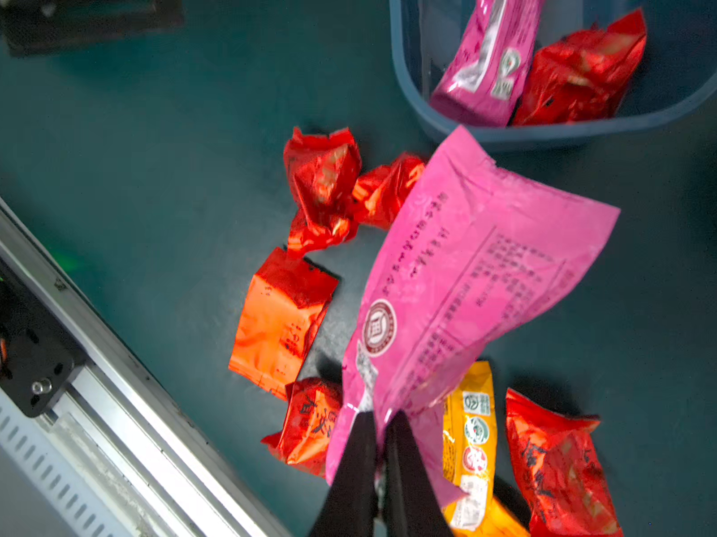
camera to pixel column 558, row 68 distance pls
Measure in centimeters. 17.0 centimeters
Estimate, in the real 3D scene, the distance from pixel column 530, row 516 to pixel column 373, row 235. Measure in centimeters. 22.4 centimeters
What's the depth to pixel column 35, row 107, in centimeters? 26.4 centimeters
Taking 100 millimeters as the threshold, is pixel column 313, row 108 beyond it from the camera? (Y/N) Y
